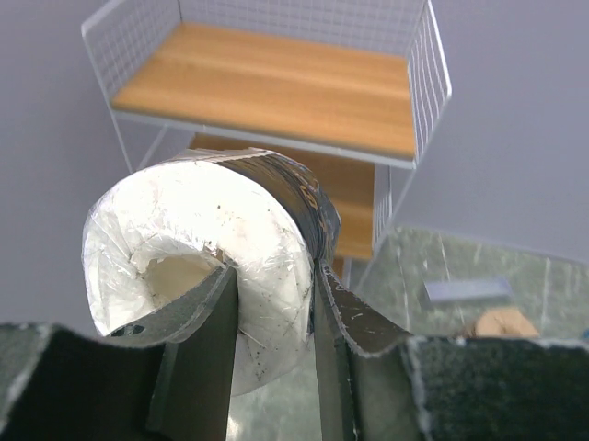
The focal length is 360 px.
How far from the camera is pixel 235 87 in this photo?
1.215ft

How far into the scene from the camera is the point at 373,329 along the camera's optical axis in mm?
79

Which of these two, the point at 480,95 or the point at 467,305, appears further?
the point at 467,305

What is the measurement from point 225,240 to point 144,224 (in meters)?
0.031

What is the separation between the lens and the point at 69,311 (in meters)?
0.485

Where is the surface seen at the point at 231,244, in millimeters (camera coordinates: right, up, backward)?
(-22, -8, -128)

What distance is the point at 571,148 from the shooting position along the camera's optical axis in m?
0.581

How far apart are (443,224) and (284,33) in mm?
540

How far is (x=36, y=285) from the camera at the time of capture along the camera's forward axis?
412 mm

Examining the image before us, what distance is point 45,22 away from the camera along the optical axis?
345mm

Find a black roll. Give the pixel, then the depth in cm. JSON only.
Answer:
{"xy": [184, 211], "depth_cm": 13.1}

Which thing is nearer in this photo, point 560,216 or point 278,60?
point 278,60

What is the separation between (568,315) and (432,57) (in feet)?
2.127

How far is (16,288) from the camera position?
384 millimetres

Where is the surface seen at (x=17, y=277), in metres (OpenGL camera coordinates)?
(-0.296, -0.059, -0.382)

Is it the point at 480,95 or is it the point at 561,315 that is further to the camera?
the point at 561,315

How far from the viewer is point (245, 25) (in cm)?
44.9

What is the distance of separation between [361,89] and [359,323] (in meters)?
0.355
